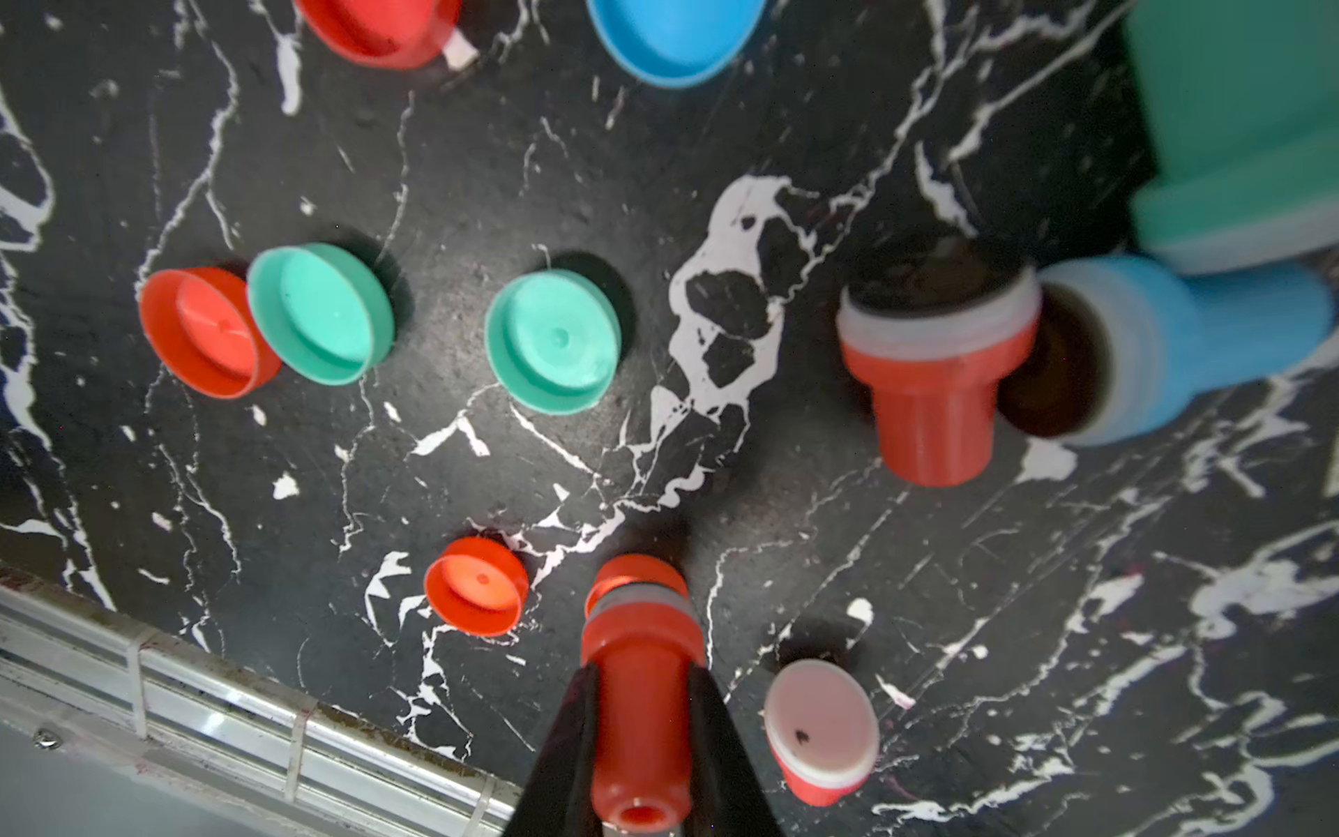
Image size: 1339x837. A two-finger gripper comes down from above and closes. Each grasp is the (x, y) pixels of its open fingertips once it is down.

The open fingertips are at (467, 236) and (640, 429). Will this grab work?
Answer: Yes

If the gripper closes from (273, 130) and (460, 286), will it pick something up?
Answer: No

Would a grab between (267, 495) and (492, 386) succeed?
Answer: No

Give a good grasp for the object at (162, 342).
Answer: [[172, 384], [402, 233]]

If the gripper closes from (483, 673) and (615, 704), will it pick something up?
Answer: No

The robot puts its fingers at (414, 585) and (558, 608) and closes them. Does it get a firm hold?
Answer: Yes

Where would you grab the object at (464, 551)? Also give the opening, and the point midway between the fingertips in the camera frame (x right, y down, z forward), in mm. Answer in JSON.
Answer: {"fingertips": [[400, 534], [560, 626]], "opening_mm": 49, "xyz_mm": [-46, 40, 128]}

